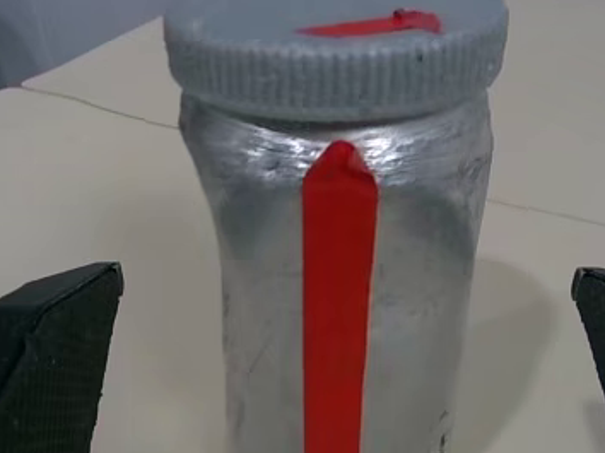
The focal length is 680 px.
Prompt: What's the depth of the point at (404, 154) in this frame (inches)? Answer in a sentence.
Response: Measured from the camera, the point at (404, 154) is 3.6 in away.

Prompt: Which of the point at (17, 349) and the point at (303, 152) is at the front, depth-wise? Answer in a sentence.
Response: Of the point at (17, 349) and the point at (303, 152), the shallower in depth is the point at (17, 349).

Prompt: The point at (305, 223) and the point at (404, 154): distance (inches)? Answer in a sentence.
Response: The actual distance between the point at (305, 223) and the point at (404, 154) is close to 0.6 in.

